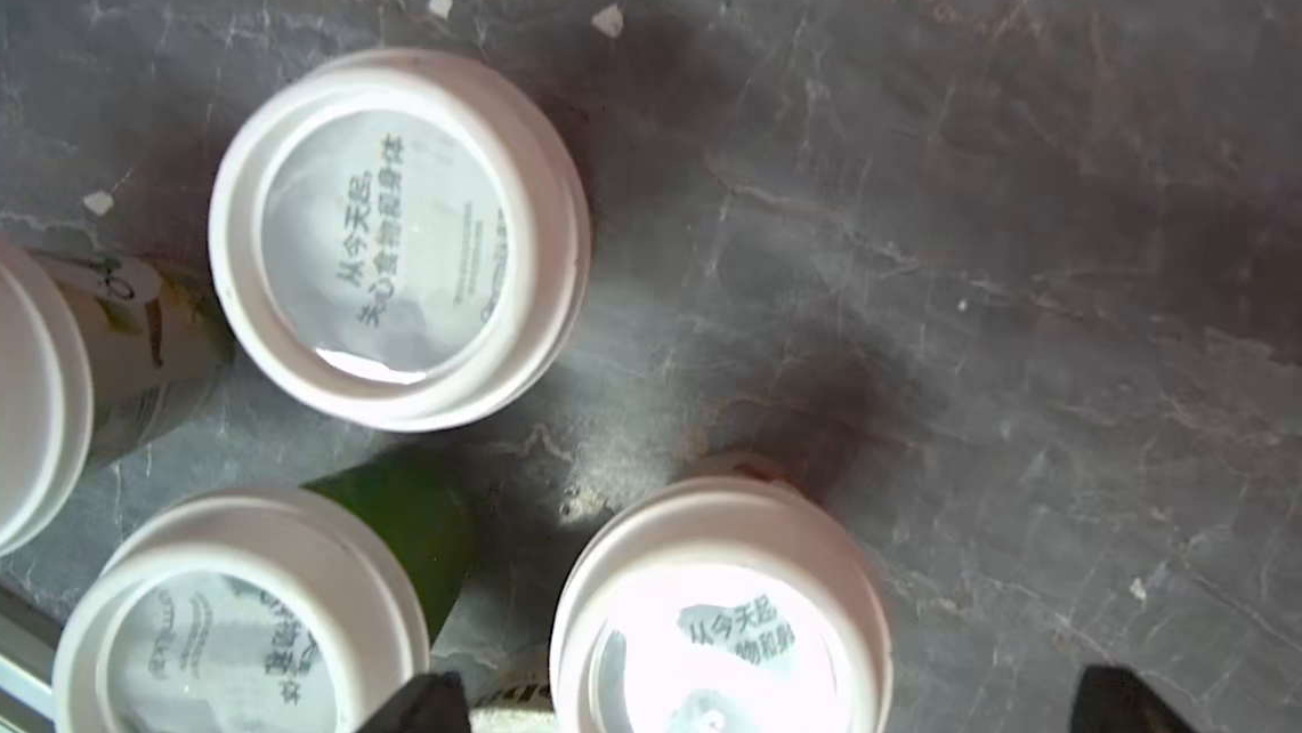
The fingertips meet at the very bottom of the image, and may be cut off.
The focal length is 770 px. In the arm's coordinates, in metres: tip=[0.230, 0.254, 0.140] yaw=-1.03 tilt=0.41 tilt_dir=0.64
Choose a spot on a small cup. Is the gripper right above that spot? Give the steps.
Small cup: at (722, 629)
Spot straight below the gripper: (776, 538)
Gap right in the image: about -0.011 m
Gap up in the image: about -0.018 m
Image right, in the arm's axes = (cos(yaw), sin(yaw)) = (cos(-1.03), sin(-1.03)) = (0.515, -0.857)
Image up, in the arm's axes = (-sin(yaw), cos(yaw)) = (0.857, 0.515)
Move = gap right * image right + gap up * image up = -0.011 * (0.515, -0.857) + (-0.018) * (0.857, 0.515) = (-0.021, 0.000) m
Target = tip + move = (0.230, 0.254) + (-0.021, 0.000) = (0.209, 0.254) m
Length of the move = sqrt((-0.021)^2 + 0.000^2) = 0.021 m
Lined up (within 0.02 m)? 0.021 >= 0.02, so no
